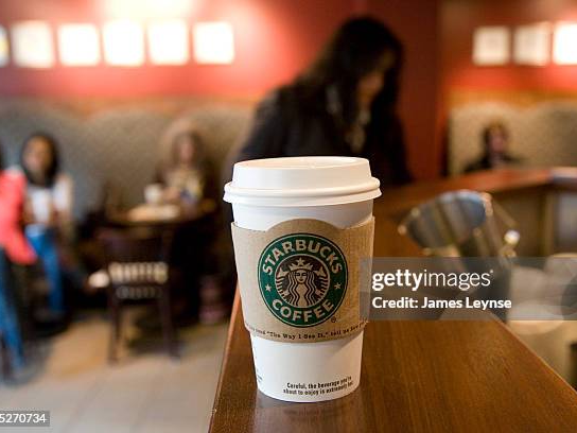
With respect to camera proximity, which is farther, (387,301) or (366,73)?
(366,73)

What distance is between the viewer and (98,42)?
18.6 ft

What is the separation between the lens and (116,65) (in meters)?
5.75

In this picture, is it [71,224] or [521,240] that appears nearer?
[521,240]

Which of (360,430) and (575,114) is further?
(575,114)

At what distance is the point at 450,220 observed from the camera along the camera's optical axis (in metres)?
1.75

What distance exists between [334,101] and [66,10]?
14.3 feet

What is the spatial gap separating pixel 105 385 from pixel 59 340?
108 cm

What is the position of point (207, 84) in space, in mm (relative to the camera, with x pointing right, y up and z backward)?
(-842, 1372, -5806)

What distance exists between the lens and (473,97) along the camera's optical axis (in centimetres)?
650

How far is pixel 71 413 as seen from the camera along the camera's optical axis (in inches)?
127

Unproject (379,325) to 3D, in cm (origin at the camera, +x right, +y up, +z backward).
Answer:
(16, -19, -96)

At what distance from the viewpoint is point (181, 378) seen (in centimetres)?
369

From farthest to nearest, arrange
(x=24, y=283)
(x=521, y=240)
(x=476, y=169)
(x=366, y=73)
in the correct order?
(x=476, y=169), (x=24, y=283), (x=521, y=240), (x=366, y=73)

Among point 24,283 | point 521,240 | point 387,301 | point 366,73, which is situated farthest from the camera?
point 24,283

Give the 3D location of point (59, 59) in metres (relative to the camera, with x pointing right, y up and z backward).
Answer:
(-2.32, 1.59, -5.71)

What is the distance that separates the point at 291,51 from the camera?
5653mm

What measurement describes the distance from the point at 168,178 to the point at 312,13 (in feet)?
7.16

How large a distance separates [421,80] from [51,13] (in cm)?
374

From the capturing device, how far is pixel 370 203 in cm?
73

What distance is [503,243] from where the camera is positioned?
163cm

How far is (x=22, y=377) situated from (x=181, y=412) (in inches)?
51.6

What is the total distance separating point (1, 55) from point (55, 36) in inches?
23.1
